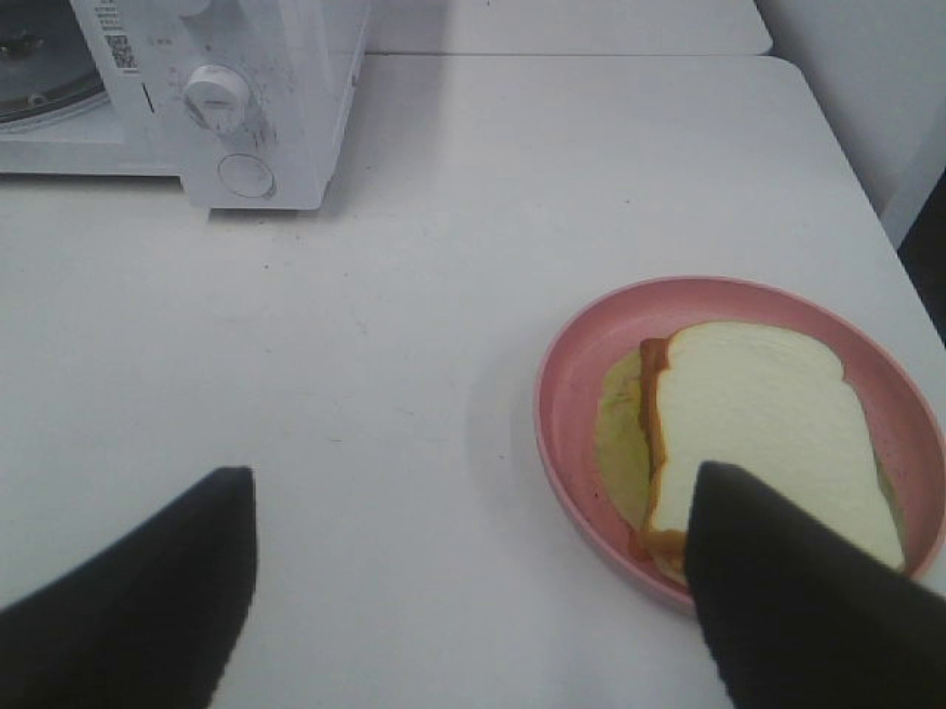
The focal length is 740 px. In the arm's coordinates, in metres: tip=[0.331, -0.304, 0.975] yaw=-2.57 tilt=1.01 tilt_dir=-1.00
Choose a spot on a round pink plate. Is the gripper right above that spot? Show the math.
Round pink plate: pixel (569, 377)
Where the gripper would land: below the image
Error right in the image ≈ 0.061 m
Error up in the image ≈ 0.182 m
Image right, in the arm's axes = (cos(yaw), sin(yaw)) = (cos(-2.57), sin(-2.57)) = (-0.841, -0.541)
Image up, in the arm's axes = (-sin(yaw), cos(yaw)) = (0.541, -0.841)
Move = error right × image right + error up × image up = 0.061 × (-0.841, -0.541) + 0.182 × (0.541, -0.841) = (0.047, -0.186) m
New position = tip + move = (0.331, -0.304) + (0.047, -0.186) = (0.378, -0.490) m
Length of the move = √(0.047² + (-0.186)²) = 0.192 m
Lined up (within 0.02 m)? 0.192 ≥ 0.02, so no
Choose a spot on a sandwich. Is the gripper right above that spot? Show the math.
Sandwich: pixel (747, 429)
Where the gripper would land: below the image
Error right in the image ≈ 0.137 m
Error up in the image ≈ 0.127 m
Image right, in the arm's axes = (cos(yaw), sin(yaw)) = (cos(-2.57), sin(-2.57)) = (-0.841, -0.541)
Image up, in the arm's axes = (-sin(yaw), cos(yaw)) = (0.541, -0.841)
Move = error right × image right + error up × image up = 0.137 × (-0.841, -0.541) + 0.127 × (0.541, -0.841) = (-0.047, -0.181) m
New position = tip + move = (0.331, -0.304) + (-0.047, -0.181) = (0.284, -0.485) m
Length of the move = √((-0.047)² + (-0.181)²) = 0.187 m
Lined up (within 0.02 m)? 0.187 ≥ 0.02, so no
